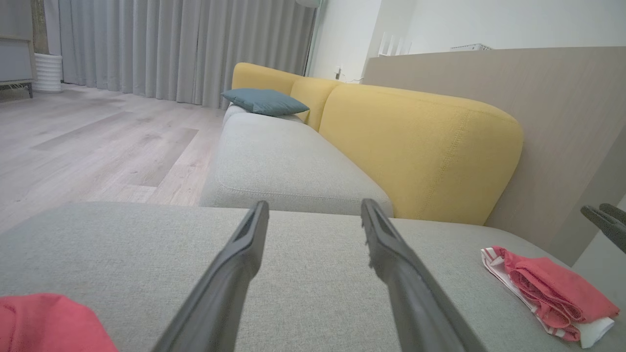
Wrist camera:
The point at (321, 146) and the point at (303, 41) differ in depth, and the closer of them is the point at (321, 146).
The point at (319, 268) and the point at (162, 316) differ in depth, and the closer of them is the point at (162, 316).
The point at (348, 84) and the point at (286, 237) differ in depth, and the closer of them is the point at (286, 237).
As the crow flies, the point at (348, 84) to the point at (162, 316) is 1487 millimetres.
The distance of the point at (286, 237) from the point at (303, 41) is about 3620 millimetres.
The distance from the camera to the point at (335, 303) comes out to 277 millimetres.
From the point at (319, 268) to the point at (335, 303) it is 57 millimetres.
